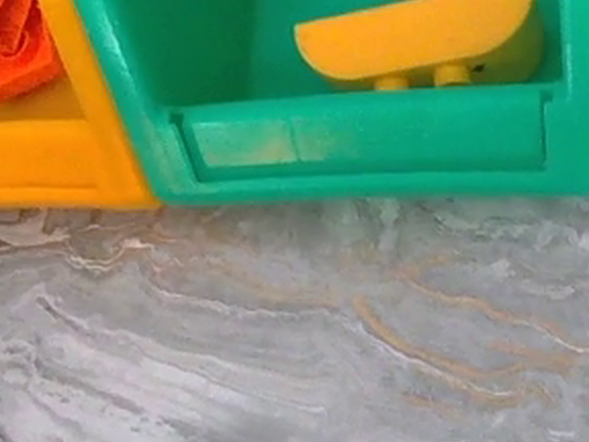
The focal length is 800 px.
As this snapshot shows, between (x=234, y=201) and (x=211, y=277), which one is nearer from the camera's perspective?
(x=234, y=201)

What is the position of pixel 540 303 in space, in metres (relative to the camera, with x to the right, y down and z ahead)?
(0.065, 0.022, 0.206)

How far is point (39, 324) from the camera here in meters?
0.269

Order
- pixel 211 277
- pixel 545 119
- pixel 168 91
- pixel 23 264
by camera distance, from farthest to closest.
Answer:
pixel 23 264 > pixel 211 277 > pixel 168 91 > pixel 545 119

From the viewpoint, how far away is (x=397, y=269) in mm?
224

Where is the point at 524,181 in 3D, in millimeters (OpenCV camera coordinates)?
(54, -9, 182)

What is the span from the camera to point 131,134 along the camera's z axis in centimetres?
20.8

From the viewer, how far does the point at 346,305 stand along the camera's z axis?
22.8 centimetres

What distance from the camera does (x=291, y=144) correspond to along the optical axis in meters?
0.197

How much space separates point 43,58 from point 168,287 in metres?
0.091

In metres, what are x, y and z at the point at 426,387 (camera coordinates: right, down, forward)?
(0.035, 0.044, 0.214)

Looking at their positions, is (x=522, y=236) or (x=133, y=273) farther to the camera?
(x=133, y=273)

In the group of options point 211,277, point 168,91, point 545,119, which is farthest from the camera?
point 211,277

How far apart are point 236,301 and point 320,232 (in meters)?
0.033

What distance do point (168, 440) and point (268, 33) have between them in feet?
0.420

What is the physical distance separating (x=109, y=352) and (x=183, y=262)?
0.037 meters

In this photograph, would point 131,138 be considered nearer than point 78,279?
Yes

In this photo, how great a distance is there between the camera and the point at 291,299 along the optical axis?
0.770 ft

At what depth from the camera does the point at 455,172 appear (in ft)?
0.615

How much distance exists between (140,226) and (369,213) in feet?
0.254

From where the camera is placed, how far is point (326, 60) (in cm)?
20.6

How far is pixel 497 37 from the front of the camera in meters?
0.190

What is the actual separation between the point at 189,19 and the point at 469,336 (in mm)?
114
